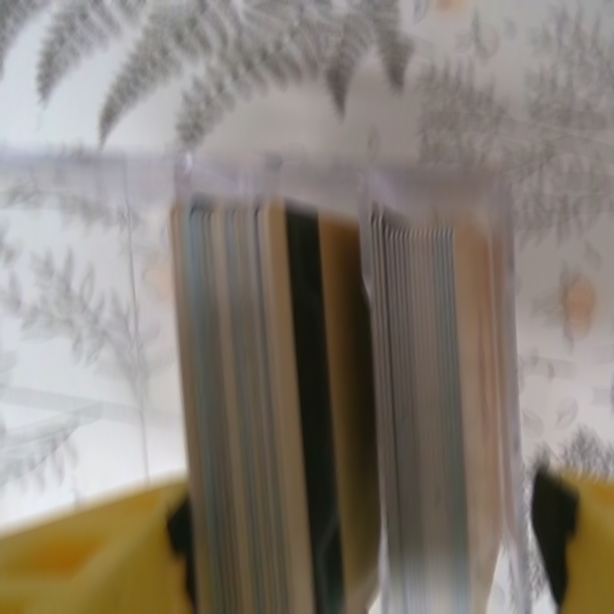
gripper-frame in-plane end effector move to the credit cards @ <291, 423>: Left 1.3 cm, then up 2.3 cm.
